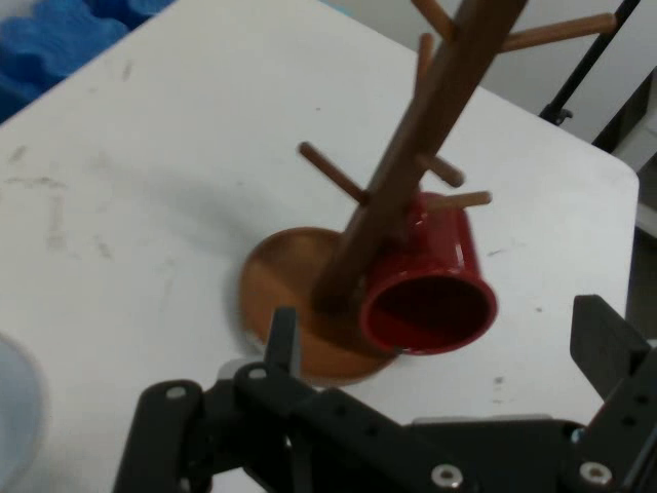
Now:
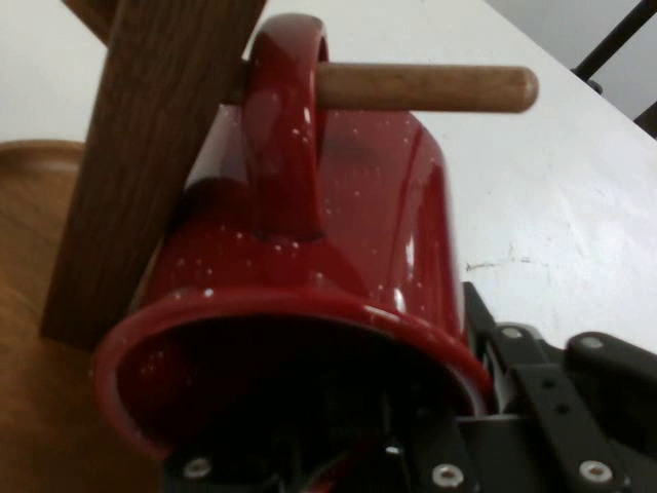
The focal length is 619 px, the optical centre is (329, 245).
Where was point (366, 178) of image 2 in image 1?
[445, 228]
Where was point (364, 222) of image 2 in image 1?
[448, 243]
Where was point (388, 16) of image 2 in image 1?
hidden
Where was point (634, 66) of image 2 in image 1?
[599, 85]
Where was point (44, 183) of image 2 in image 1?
[298, 246]
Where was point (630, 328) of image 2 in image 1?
[589, 274]
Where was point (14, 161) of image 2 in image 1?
[286, 239]
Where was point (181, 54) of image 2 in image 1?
[394, 207]
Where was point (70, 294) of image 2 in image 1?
[339, 286]
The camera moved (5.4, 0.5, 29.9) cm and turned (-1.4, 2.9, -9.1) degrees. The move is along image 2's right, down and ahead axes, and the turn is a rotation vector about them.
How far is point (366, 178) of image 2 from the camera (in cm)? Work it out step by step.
Same point in image 1: (445, 228)
Lens distortion: small
With the camera's turn undone = (445, 228) rotated by (1.4, -2.9, 9.1) degrees = (415, 229)
Disparity in y = 229 - 178 = 51 px
Pixels from centre = 229 - 245 = -16 px
Depth = (focal length × move down - pixels from centre × move ahead) / disparity = (619 × 0.5 - (-16) × 29.9) / 51 = (309.5 - (-478.4)) / 51 = 787.9 / 51 = 15.4 cm
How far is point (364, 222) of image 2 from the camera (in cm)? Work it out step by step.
Same point in image 1: (448, 243)
Lens distortion: small
With the camera's turn undone = (448, 243) rotated by (1.4, -2.9, 9.1) degrees = (416, 244)
Disparity in x = 416 - 364 = 52 px
Pixels from centre = 416 - 329 = 87 px
Depth = (focal length × move right - pixels from centre × move ahead) / disparity = (619 × 5.4 - 87 × 29.9) / 52 = (3342.6 - 2601.3) / 52 = 741.3 / 52 = 14.3 cm
